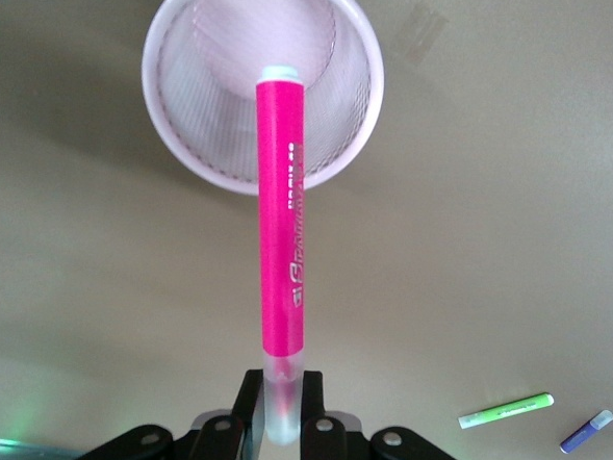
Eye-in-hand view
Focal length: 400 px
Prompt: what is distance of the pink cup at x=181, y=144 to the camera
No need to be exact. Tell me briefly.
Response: It's 0.19 m away.

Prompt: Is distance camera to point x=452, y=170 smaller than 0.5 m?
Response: Yes

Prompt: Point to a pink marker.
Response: x=281, y=222

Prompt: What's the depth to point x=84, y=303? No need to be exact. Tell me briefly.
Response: Its depth is about 0.36 m.

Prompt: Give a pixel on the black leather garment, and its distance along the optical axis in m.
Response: I can't tell, because I don't see any black leather garment.

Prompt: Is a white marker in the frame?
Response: No

